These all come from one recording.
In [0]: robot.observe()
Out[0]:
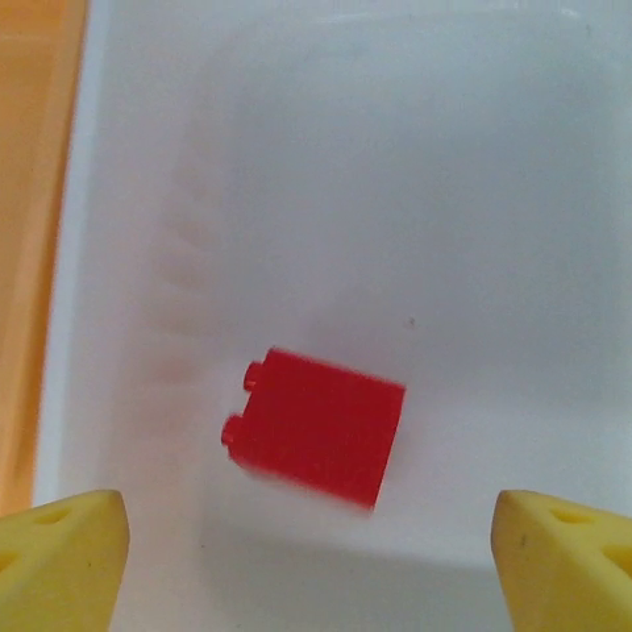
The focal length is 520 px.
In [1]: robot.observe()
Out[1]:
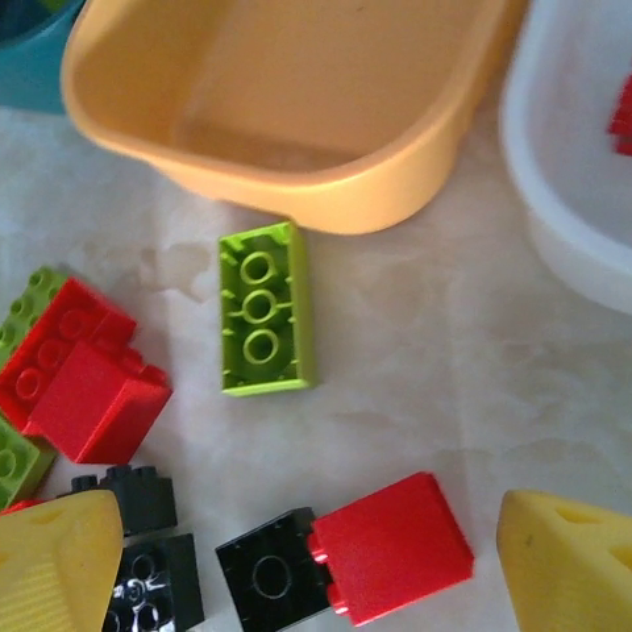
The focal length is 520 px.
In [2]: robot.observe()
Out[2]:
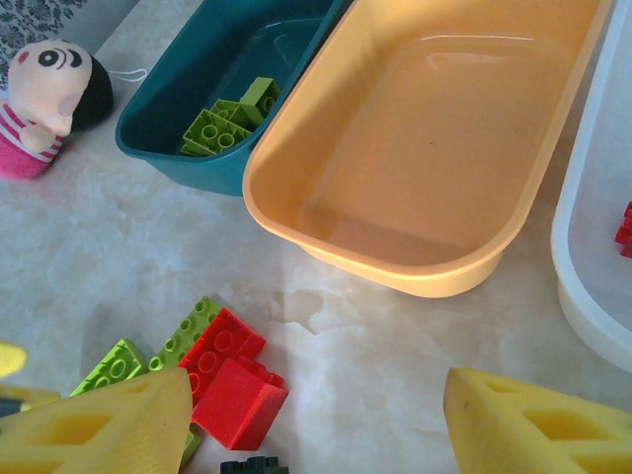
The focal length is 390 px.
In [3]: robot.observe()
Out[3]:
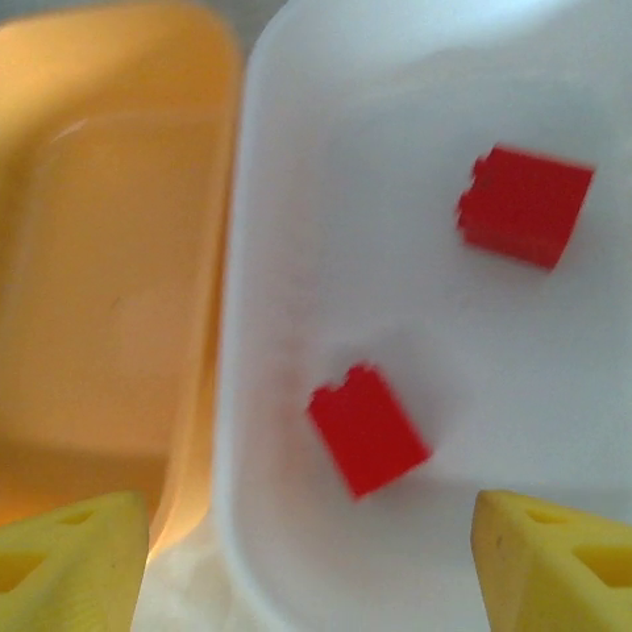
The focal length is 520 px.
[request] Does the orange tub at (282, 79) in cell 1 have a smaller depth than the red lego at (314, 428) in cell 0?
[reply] No.
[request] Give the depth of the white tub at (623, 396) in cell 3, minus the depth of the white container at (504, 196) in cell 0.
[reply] 30 mm.
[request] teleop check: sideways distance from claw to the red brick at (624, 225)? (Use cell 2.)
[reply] 152 mm right.
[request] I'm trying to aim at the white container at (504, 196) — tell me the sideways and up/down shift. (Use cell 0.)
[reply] 64 mm right, 36 mm up.
